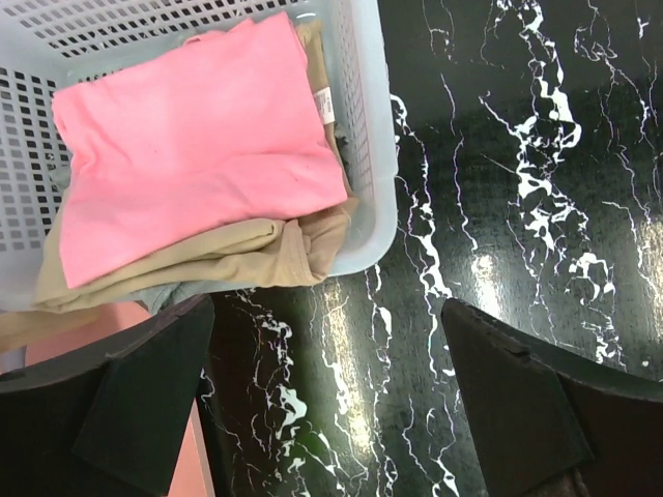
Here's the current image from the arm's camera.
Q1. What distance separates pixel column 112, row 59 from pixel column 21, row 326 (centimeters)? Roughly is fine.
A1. Around 27 centimetres, point to point.

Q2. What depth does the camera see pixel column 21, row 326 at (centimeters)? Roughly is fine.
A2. It's about 31 centimetres away.

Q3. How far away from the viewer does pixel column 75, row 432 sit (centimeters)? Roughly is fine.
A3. Maybe 7 centimetres.

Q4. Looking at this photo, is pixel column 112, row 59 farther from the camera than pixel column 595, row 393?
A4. yes

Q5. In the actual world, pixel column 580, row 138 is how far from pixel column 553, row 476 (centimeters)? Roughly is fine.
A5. Around 34 centimetres.

